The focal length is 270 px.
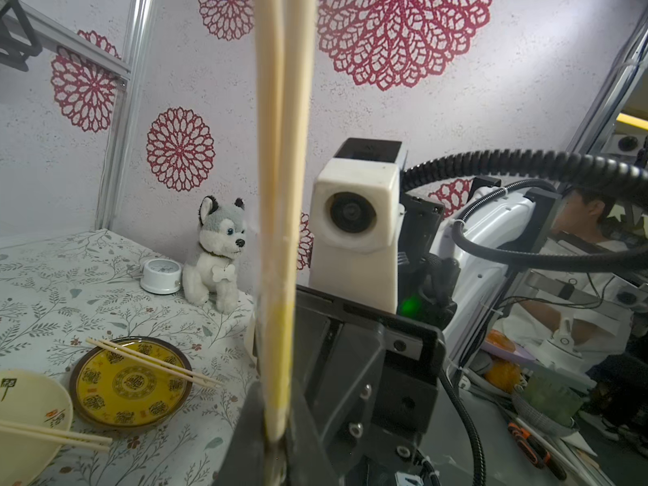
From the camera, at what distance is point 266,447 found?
0.065 m

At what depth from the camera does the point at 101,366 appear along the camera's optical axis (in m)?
0.326

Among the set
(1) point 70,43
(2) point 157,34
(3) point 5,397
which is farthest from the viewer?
(2) point 157,34

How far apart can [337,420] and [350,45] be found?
2.317ft

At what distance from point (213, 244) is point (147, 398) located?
0.292 m

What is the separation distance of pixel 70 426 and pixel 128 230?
61.8 cm

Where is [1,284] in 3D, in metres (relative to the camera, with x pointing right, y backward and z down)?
(-0.511, -0.353, 0.063)

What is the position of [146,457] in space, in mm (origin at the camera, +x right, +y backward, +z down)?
(-193, -270, 220)

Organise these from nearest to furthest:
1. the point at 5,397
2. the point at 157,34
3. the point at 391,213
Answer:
the point at 391,213 → the point at 5,397 → the point at 157,34

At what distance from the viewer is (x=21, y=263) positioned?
1.347 feet

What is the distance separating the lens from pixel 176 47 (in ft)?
2.077

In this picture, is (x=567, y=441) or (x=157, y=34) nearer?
(x=157, y=34)

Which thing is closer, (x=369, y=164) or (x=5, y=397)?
(x=369, y=164)

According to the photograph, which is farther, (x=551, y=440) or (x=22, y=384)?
(x=551, y=440)

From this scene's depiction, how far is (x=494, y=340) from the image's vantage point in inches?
30.24

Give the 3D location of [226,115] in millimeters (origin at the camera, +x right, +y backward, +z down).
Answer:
(-254, -662, -306)

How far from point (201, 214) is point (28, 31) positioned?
371mm

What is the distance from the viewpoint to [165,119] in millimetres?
668

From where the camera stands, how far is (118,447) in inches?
10.43

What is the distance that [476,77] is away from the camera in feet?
2.055

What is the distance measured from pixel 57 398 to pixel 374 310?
1.222ft

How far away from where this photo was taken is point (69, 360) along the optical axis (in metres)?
0.313

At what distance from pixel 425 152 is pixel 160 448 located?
690mm
